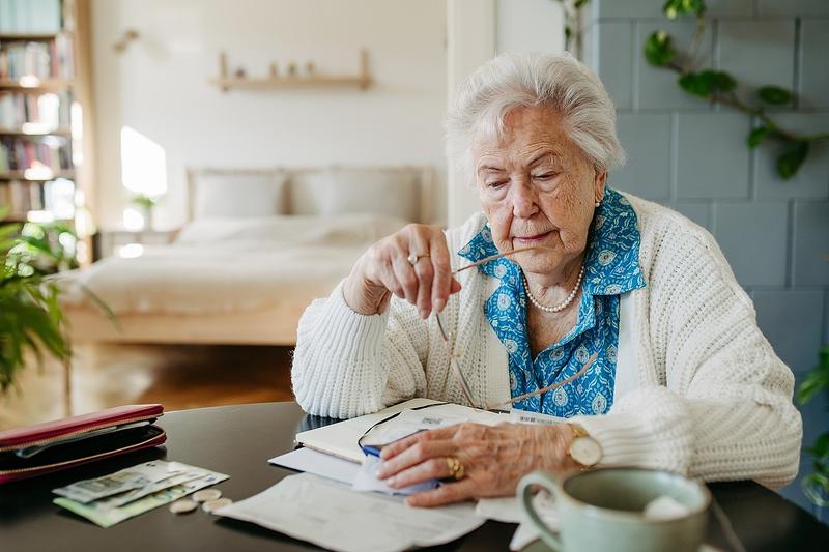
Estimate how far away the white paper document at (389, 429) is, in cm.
99.4
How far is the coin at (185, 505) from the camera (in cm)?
75.6
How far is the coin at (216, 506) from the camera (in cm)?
75.9
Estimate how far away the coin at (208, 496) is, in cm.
79.0
